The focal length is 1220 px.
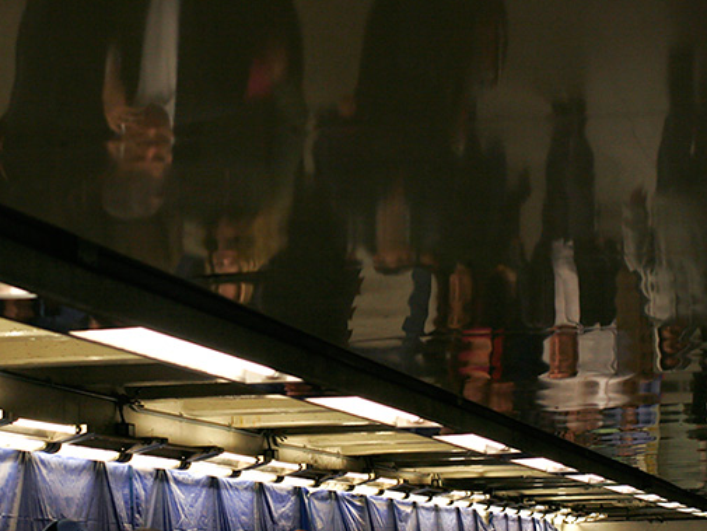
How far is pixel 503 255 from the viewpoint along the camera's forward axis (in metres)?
4.29

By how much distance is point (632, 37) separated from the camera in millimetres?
2539

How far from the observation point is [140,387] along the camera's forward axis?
27.3 feet

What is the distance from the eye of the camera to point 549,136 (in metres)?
3.12

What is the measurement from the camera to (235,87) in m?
2.77

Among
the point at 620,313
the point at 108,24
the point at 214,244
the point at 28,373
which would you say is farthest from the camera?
the point at 28,373

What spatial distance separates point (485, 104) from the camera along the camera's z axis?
2.88 m

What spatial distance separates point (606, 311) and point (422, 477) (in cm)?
1090

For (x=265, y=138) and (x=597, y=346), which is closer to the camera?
(x=265, y=138)

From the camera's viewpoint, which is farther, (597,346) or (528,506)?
(528,506)

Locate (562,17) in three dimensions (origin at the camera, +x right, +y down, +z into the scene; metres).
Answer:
(0.41, -0.49, 2.44)

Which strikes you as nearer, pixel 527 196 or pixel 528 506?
pixel 527 196

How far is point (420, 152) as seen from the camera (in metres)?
3.21

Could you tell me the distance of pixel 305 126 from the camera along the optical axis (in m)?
3.02

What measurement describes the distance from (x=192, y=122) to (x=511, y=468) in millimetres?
11960

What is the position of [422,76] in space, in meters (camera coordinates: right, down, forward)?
(0.15, -0.42, 2.71)

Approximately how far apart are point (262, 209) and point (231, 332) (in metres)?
1.59

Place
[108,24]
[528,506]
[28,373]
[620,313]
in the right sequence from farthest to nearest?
[528,506] > [28,373] > [620,313] > [108,24]

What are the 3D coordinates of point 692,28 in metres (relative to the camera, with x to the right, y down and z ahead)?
(0.68, -0.48, 2.49)

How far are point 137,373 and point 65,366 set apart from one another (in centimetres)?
46

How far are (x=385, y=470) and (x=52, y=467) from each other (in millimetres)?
6244

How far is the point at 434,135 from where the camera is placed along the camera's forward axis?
3081 millimetres

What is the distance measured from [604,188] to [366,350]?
9.12 feet
